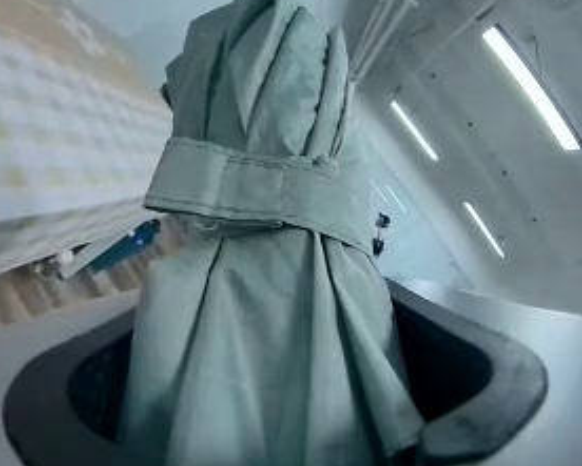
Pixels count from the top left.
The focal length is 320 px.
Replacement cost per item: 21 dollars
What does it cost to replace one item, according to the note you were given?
21 dollars
Which of these two is further from the camera: the folded umbrella at 264,275, the spot at pixel 526,11?
the spot at pixel 526,11
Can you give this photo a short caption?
Strapped green umbrella held up close
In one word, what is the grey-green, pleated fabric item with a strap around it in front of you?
Umbrella
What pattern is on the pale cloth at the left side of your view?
It has a checked pattern in white and pale yellow.
